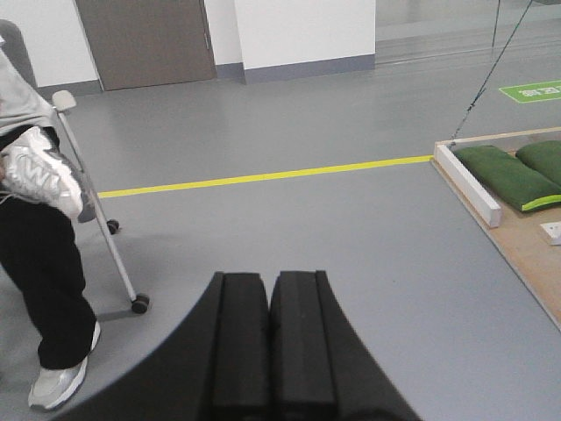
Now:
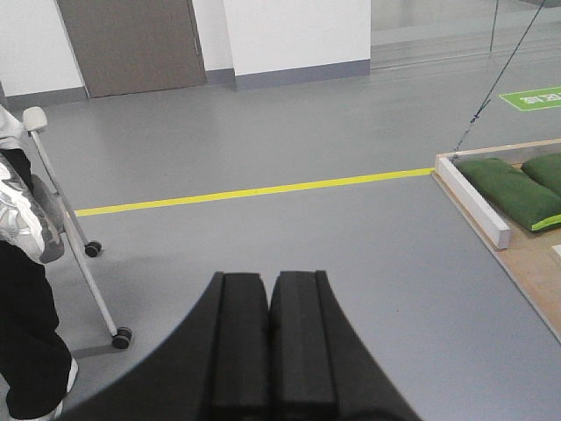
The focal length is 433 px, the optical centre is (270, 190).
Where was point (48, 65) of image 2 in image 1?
[65, 59]
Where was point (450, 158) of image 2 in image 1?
[448, 145]
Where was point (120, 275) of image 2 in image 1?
[137, 250]
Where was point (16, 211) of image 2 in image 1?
[57, 177]
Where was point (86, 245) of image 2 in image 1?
[106, 222]
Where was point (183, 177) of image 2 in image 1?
[195, 164]
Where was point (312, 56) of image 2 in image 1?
[319, 51]
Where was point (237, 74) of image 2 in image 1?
[245, 68]
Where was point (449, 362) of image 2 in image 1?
[439, 324]
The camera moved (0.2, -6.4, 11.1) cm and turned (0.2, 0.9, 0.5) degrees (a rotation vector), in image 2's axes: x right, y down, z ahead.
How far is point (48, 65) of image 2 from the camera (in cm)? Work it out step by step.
Match in image 1: (65, 59)
Lens distortion: small
Corrected for the turn = (65, 59) rotated by (-0.2, -0.9, -0.5) degrees = (56, 61)
Parallax in x = 56 - 48 = 8 px, too small to triangulate
Depth by eye ≈ 335.3 cm
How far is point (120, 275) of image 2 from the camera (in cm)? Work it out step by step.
Match in image 1: (137, 250)
Lens distortion: small
Corrected for the turn = (137, 250) rotated by (-0.2, -0.9, -0.5) degrees = (130, 253)
Parallax in y = 253 - 275 = -22 px
Pixels from centre = 253 - 190 = 63 px
Depth = (focal length × move down - pixels from centre × move ahead) / parallax = (433 × (-6.4) - 63 × 11.1) / (-22) = (-2771.2 - 699.3) / (-22) = -3470.5 / (-22) = 157.8 cm
